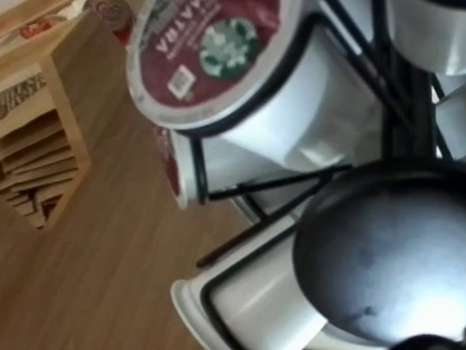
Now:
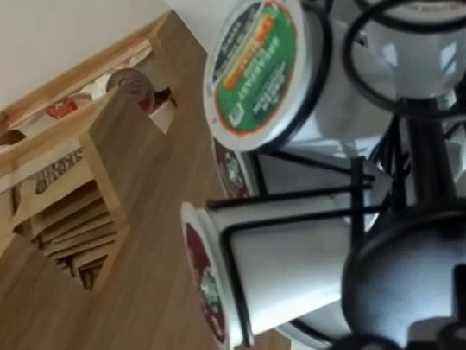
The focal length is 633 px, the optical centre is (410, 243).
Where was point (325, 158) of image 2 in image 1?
moved
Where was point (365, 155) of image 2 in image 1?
moved
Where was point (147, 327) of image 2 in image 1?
[103, 271]
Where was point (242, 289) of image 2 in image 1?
moved
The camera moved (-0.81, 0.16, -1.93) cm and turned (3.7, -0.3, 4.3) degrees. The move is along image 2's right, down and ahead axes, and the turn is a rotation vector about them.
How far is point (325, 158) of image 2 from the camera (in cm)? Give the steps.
Same point in image 1: it moved, so can't triangulate
Depth by eye ≈ 19.9 cm
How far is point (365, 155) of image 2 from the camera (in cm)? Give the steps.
Same point in image 1: it moved, so can't triangulate
Depth by eye ≈ 20.5 cm
